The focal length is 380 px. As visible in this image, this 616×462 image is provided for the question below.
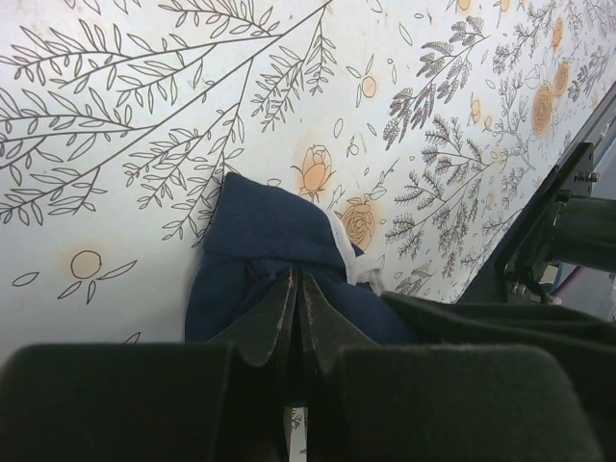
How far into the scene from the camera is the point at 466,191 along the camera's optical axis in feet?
0.793

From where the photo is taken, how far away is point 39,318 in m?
0.103

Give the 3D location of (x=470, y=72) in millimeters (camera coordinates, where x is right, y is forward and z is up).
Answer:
(99, 217, 94)

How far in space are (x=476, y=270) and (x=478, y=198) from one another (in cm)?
5.5

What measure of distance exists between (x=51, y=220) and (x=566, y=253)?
1.235ft

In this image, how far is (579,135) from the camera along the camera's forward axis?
1.200ft

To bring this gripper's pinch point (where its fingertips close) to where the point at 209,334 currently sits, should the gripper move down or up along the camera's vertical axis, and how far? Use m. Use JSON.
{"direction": "down", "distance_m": 0.018}

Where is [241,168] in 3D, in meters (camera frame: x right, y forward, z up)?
(-0.021, 0.134, 0.023)

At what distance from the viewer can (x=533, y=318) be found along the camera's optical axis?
5.81 inches

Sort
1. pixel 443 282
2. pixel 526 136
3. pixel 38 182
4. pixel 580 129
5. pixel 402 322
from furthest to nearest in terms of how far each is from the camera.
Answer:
pixel 580 129
pixel 526 136
pixel 443 282
pixel 402 322
pixel 38 182

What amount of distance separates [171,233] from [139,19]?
2.45 inches

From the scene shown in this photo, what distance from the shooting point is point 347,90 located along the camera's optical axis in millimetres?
159

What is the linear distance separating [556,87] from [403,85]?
0.675 ft

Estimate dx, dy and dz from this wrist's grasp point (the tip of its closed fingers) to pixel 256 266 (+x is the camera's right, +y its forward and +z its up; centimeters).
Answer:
(-1.5, -1.2, 0.7)

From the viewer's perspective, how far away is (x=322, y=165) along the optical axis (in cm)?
15.9

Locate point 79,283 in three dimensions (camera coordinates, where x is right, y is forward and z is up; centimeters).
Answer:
(-6.4, 10.8, -1.4)

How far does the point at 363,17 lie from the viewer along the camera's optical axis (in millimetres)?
156

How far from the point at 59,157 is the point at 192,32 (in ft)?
0.176

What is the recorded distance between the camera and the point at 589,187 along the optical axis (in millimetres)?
397

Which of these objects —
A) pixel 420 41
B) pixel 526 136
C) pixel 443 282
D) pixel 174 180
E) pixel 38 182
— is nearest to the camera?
pixel 38 182

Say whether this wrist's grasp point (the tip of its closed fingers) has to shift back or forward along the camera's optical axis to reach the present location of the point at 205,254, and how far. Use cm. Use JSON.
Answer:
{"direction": "back", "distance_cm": 1.9}

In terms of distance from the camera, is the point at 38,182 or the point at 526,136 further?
the point at 526,136

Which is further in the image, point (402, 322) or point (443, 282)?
point (443, 282)

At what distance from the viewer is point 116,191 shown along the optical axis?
10.9 cm

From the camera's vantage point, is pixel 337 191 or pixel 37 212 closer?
pixel 37 212

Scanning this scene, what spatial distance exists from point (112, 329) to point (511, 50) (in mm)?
278

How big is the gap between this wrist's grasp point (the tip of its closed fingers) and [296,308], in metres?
0.041
